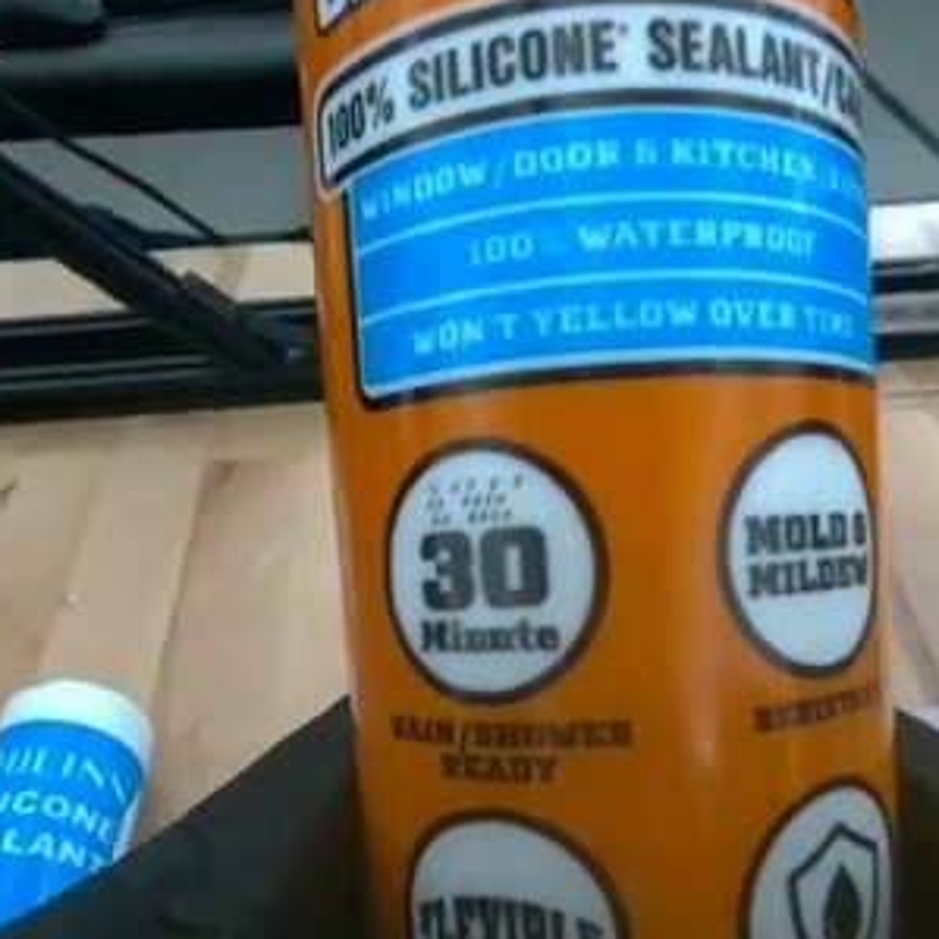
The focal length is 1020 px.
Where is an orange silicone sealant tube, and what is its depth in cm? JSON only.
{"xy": [588, 142], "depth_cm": 6.9}
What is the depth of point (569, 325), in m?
0.069
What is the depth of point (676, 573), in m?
0.069
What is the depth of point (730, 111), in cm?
7.0
